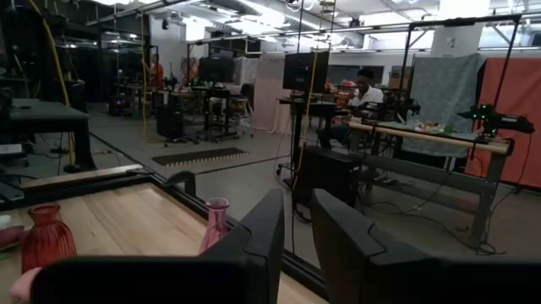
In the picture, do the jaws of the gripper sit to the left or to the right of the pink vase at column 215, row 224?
right
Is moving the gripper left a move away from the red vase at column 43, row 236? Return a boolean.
false
